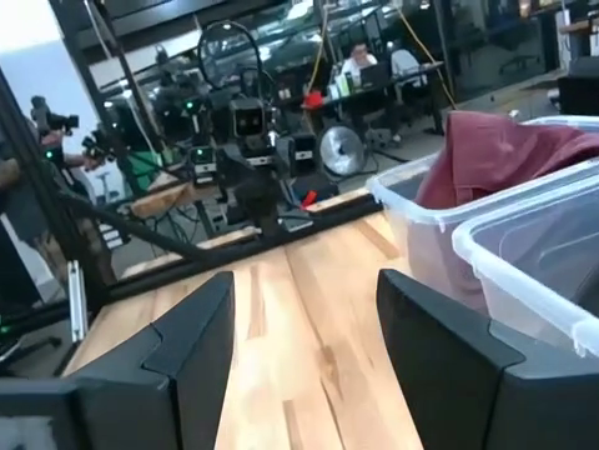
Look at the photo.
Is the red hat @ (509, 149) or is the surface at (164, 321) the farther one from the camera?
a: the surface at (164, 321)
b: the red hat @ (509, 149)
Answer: b
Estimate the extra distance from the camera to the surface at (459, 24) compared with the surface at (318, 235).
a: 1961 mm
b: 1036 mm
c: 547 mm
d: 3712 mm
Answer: d
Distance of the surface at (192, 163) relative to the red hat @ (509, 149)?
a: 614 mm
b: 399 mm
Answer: b
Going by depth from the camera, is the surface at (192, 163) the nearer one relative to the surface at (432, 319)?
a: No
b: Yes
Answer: a
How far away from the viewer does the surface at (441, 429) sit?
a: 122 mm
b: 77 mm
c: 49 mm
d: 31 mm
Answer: b
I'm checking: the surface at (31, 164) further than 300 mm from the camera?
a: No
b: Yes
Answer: b
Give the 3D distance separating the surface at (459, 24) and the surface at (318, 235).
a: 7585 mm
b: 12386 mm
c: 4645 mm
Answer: c
